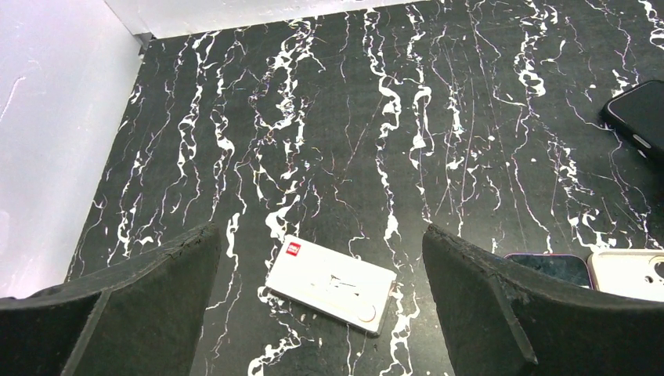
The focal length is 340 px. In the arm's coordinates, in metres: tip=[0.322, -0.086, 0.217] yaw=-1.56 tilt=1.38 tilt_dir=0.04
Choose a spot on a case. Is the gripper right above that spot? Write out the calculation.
Case: at (629, 272)
Where the gripper would land: (353, 302)
Gap right in the picture ~ 0.241 m
Gap up in the picture ~ 0.020 m
Picture right, in the arm's axes = (cos(yaw), sin(yaw)) = (cos(-1.56), sin(-1.56)) = (0.011, -1.000)
Picture up, in the arm's axes = (-sin(yaw), cos(yaw)) = (1.000, 0.011)
Move = gap right * picture right + gap up * picture up = 0.241 * (0.011, -1.000) + 0.020 * (1.000, 0.011) = (0.023, -0.241) m
Target = tip + move = (0.322, -0.086) + (0.023, -0.241) = (0.345, -0.327) m
Distance to move = sqrt(0.023**2 + (-0.241)**2) = 0.242 m
Lined up (within 0.02 m)? 0.242 >= 0.02, so no
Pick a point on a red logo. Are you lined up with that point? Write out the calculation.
Red logo: at (293, 249)
Where the gripper would land: (353, 302)
Gap right in the picture ~ -0.054 m
Gap up in the picture ~ 0.051 m
Picture right, in the arm's axes = (cos(yaw), sin(yaw)) = (cos(-1.56), sin(-1.56)) = (0.011, -1.000)
Picture up, in the arm's axes = (-sin(yaw), cos(yaw)) = (1.000, 0.011)
Move = gap right * picture right + gap up * picture up = -0.054 * (0.011, -1.000) + 0.051 * (1.000, 0.011) = (0.050, 0.055) m
Target = tip + move = (0.322, -0.086) + (0.050, 0.055) = (0.372, -0.031) m
Distance to move = sqrt(0.050**2 + 0.055**2) = 0.074 m
Lined up (within 0.02 m)? 0.074 >= 0.02, so no
